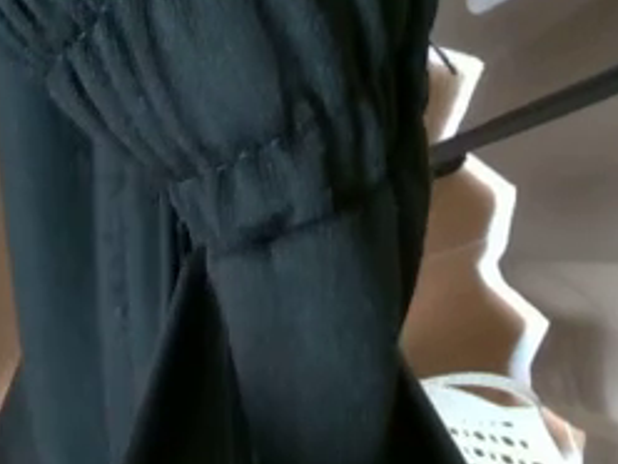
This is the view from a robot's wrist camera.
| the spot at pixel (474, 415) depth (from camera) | 99 cm |
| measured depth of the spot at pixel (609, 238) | 103 cm |
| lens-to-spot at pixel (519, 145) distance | 122 cm |
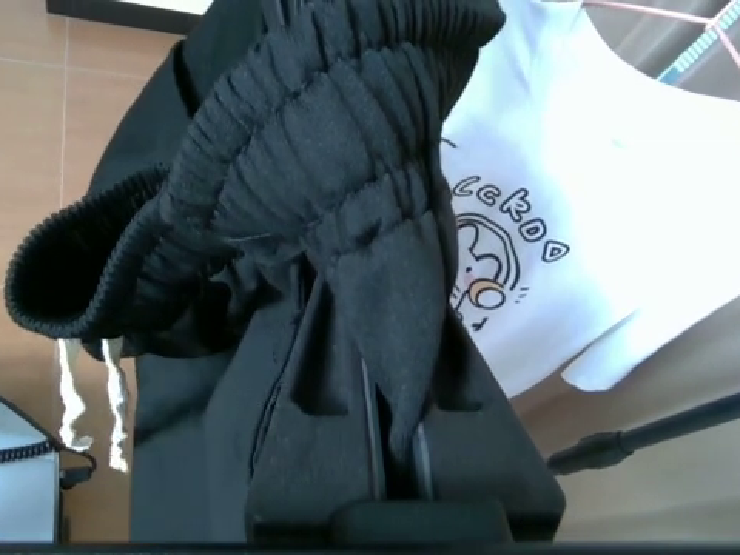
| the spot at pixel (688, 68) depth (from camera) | 64 cm |
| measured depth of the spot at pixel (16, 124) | 132 cm |
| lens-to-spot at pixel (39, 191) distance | 126 cm |
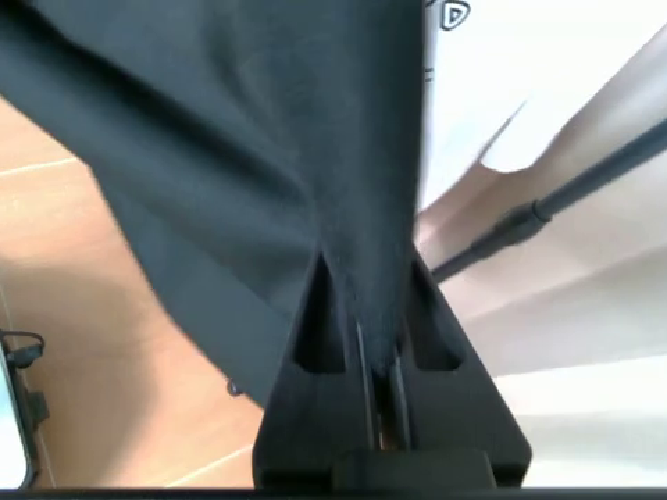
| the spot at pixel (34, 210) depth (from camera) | 105 cm |
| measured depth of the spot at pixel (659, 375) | 57 cm |
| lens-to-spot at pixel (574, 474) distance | 73 cm |
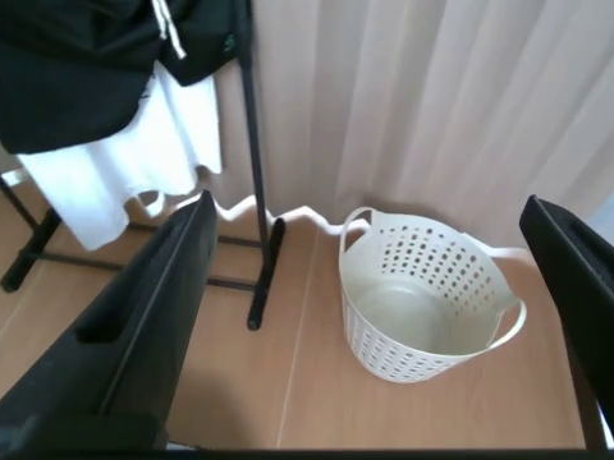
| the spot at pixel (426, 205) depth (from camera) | 128 cm |
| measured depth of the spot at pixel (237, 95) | 106 cm |
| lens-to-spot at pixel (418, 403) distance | 111 cm |
